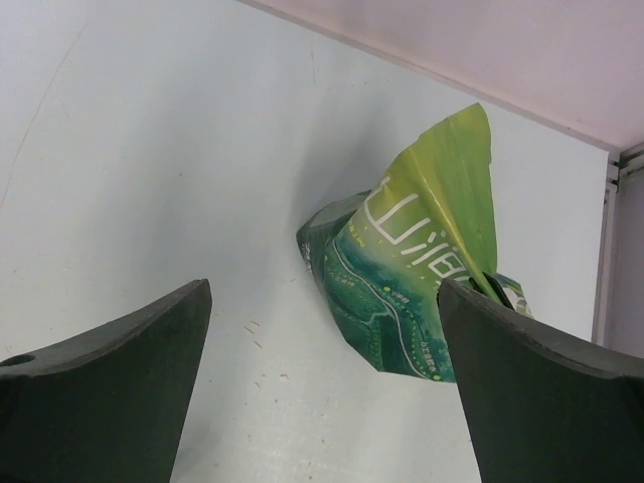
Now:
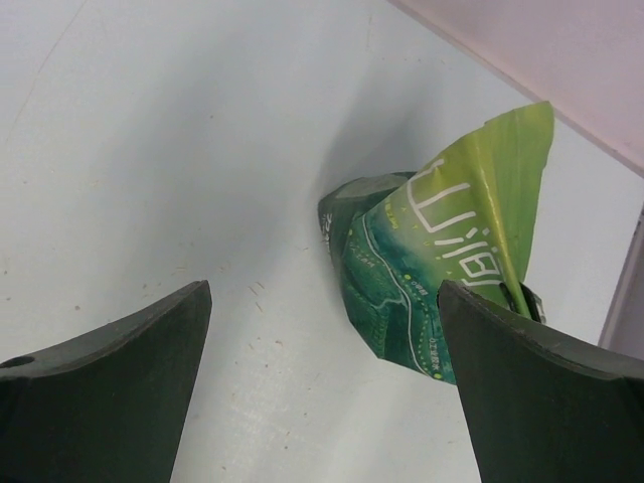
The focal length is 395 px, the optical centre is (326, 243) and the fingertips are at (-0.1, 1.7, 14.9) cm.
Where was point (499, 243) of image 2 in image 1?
[457, 242]
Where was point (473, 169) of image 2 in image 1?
[416, 180]
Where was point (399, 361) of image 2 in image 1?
[398, 370]
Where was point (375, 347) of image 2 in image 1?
[374, 361]
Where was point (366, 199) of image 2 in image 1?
[335, 224]
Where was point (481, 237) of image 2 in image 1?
[441, 240]
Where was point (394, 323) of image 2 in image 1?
[386, 334]
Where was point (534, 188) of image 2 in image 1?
[485, 184]
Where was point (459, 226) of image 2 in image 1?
[419, 234]
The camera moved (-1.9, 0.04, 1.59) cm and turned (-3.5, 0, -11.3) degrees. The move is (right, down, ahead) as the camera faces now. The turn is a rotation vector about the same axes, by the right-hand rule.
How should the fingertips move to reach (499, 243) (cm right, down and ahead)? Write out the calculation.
Match in image 1: (457, 242)
Lens distortion: small
With the camera's turn undone = (457, 242) rotated by (3.5, 0, 11.3) degrees = (457, 244)
Parallax in x = 457 - 499 = -42 px
Pixels from centre = 457 - 326 = 131 px
Depth = (focal length × move right - pixels from centre × move ahead) / parallax = (395 × (-1.9) - 131 × 1.59) / (-42) = (-750.5 - 208.29) / (-42) = -958.79 / (-42) = 22.8 cm
Right of the camera = (x - centre x) × depth / focal length = (499 - 326) × 22.8 / 395 = 10.0 cm
Down from the camera = (y - centre y) × depth / focal length = (243 - 243) × 22.8 / 395 = 0.0 cm
Offset = (right, down, depth) - fingertips = (10.0, 0.0, 22.8) - (-0.1, 1.7, 14.9) = (10.1, -1.7, 7.9) cm
Between the fingers? no
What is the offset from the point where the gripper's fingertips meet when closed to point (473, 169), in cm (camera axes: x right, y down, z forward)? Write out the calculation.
Match in image 1: (416, 180)
Lens distortion: small
With the camera's turn undone = (416, 180) rotated by (3.5, 0, 11.3) degrees = (430, 174)
Parallax in x = 430 - 473 = -43 px
Pixels from centre = 430 - 326 = 104 px
Depth = (focal length × move right - pixels from centre × move ahead) / parallax = (395 × (-1.9) - 104 × 1.59) / (-43) = (-750.5 - 165.36) / (-43) = -915.86 / (-43) = 21.3 cm
Right of the camera = (x - centre x) × depth / focal length = (473 - 326) × 21.3 / 395 = 7.9 cm
Down from the camera = (y - centre y) × depth / focal length = (169 - 243) × 21.3 / 395 = -4.0 cm
Offset = (right, down, depth) - fingertips = (7.9, -4.0, 21.3) - (-0.1, 1.7, 14.9) = (8.0, -5.7, 6.4) cm
Between the fingers? no
